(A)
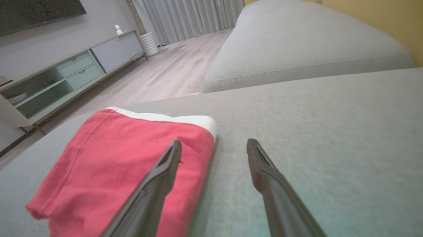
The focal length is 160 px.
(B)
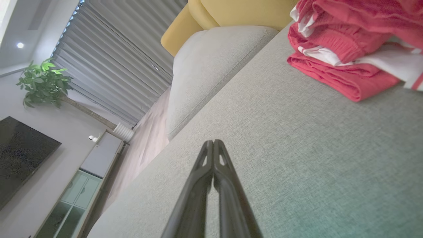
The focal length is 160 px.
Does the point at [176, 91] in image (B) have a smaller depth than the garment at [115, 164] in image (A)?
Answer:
Nope
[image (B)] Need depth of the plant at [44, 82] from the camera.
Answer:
Roughly 8.0 ft
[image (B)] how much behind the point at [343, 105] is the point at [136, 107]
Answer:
Roughly 11.8 ft
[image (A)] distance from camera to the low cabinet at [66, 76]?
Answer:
Roughly 5.4 ft
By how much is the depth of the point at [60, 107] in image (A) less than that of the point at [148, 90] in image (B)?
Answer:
6.5 ft
